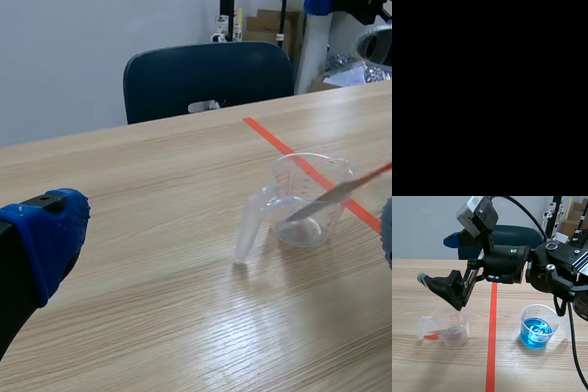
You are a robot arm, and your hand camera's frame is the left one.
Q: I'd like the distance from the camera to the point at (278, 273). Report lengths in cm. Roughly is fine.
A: 41
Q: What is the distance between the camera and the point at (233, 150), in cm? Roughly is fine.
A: 63
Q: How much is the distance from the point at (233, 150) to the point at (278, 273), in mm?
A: 283
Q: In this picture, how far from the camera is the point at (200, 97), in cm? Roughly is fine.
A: 94
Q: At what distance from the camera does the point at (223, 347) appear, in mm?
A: 331
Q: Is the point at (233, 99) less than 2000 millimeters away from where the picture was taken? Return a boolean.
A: true
